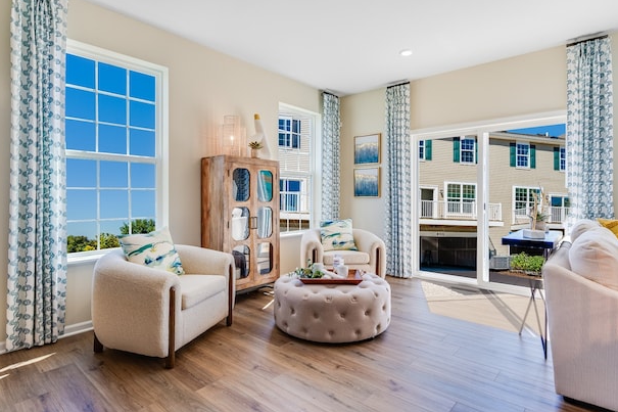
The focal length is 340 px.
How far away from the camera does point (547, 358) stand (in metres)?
2.35

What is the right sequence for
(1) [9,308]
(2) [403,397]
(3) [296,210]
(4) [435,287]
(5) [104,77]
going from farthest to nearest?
(3) [296,210] > (4) [435,287] > (5) [104,77] > (1) [9,308] > (2) [403,397]

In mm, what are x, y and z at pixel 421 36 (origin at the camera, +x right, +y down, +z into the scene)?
(1161, -1747, 3454)

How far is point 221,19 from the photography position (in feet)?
10.5

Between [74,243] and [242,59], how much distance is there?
8.99 feet

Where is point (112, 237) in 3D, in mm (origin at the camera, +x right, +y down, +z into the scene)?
(-1865, 302, 3222)

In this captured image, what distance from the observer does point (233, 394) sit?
6.44 feet

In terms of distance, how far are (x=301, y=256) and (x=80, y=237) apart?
90.1 inches

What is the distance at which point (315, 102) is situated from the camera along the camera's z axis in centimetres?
524

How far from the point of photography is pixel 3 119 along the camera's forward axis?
2527 mm

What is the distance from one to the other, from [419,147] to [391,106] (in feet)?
2.39

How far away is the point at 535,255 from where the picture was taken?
434 centimetres

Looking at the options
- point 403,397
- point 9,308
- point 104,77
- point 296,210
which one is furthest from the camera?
point 296,210

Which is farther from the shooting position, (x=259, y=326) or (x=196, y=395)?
(x=259, y=326)

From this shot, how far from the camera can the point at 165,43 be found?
11.4 ft

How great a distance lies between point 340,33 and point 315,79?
142cm

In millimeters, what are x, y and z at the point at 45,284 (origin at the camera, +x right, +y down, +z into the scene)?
(-2032, 607, 2618)

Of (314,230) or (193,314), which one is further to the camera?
(314,230)

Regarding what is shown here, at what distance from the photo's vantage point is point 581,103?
345 cm

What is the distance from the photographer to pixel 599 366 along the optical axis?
1.73 meters

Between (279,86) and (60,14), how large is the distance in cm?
256

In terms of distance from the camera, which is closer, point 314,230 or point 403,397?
point 403,397

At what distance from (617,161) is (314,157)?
3.64 meters
